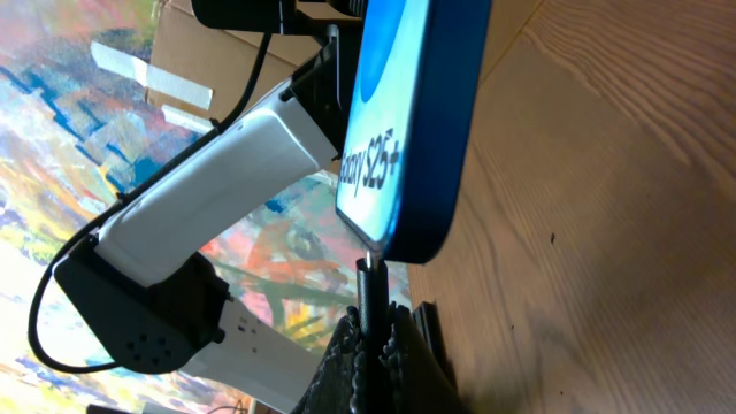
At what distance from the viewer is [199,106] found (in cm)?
80.1

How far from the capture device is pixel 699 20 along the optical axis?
1.274ft

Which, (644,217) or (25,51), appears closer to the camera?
(644,217)

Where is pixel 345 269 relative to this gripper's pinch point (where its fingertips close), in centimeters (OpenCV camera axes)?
(-5.8, 16.4, 106.0)

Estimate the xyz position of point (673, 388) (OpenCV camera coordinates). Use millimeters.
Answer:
(246, 146, 295)

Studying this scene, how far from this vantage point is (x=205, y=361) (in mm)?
323

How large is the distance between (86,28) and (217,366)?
74.7 centimetres

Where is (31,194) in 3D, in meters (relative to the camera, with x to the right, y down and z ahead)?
(-0.824, -0.026, 0.916)

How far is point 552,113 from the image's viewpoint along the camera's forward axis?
0.54 m

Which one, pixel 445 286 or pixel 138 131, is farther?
pixel 138 131

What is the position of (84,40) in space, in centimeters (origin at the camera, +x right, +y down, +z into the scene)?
(-55.5, -32.6, 73.2)

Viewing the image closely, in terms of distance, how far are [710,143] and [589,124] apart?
5.71 inches

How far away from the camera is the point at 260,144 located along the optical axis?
0.26 m

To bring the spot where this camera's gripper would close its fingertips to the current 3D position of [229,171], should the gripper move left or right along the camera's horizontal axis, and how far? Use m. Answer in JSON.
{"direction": "left", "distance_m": 0.097}

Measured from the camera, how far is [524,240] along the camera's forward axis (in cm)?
49.9

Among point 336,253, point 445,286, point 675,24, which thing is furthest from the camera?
point 336,253

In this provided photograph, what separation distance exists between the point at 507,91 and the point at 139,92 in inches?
29.45

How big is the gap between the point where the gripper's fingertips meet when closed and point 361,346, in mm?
14

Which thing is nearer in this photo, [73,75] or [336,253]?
[73,75]

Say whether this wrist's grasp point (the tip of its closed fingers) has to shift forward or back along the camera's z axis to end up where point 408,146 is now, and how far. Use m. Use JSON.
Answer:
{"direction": "back", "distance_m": 0.049}

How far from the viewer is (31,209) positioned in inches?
36.94

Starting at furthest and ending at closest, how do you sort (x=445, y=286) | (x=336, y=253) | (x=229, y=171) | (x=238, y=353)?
(x=336, y=253), (x=445, y=286), (x=238, y=353), (x=229, y=171)

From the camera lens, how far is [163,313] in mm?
296

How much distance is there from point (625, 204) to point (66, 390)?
1.77 metres

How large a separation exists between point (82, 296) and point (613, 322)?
0.46m

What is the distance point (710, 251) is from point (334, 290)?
3.297 feet

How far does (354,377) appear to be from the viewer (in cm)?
6.9
